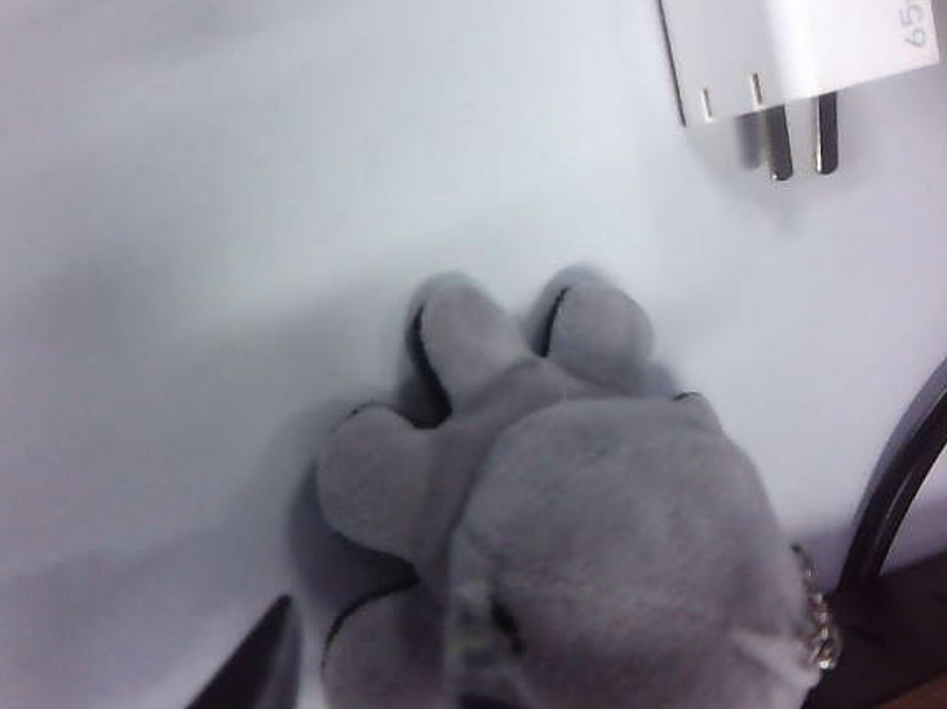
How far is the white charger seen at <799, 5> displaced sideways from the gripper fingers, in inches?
right 2.8 in
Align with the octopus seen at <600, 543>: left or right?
right
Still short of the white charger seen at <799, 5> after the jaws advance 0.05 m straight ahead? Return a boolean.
true
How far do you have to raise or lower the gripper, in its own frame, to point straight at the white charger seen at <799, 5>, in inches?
up 2.3 in
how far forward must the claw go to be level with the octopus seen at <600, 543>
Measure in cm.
~0.6 cm
